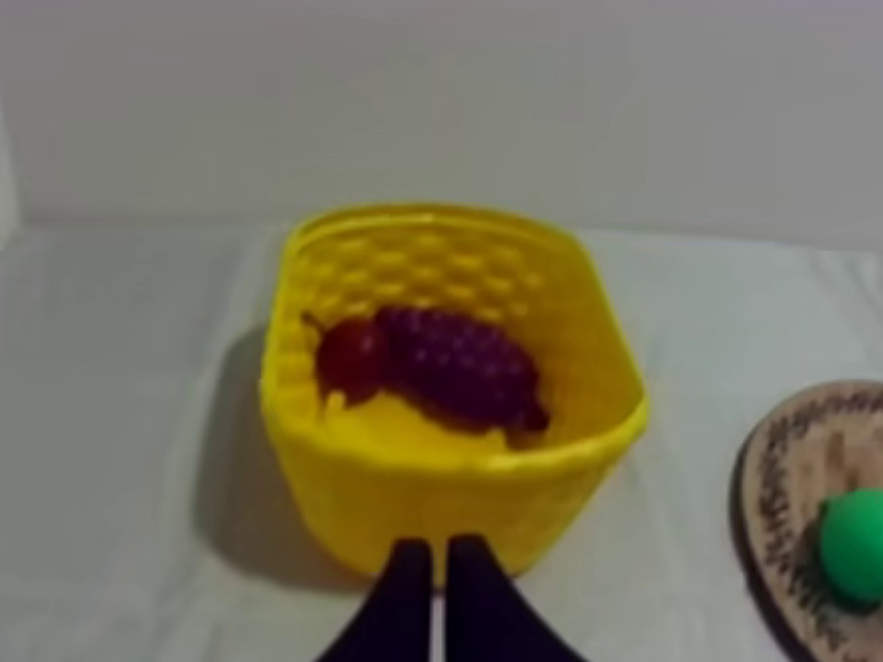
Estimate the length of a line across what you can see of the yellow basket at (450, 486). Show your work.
Real size ≈ 18.7 cm
Edges: (261, 394), (647, 394)
Apparent size = 647 - 261 = 386 px
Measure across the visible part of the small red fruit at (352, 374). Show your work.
Real size ≈ 5.7 cm
Edges: (352, 319), (352, 406)
Apparent size = 406 - 319 = 87 px
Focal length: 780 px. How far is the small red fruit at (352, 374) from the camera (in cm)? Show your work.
Depth = focal length * real size / apparent size = 780 * 5.7 / 87 = 51.1 cm
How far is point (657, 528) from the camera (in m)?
0.455
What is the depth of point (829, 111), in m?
0.670
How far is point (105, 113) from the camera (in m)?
0.659
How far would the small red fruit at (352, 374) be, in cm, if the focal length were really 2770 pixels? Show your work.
Depth = focal length * real size / apparent size = 2770 * 5.7 / 87 = 181.5 cm
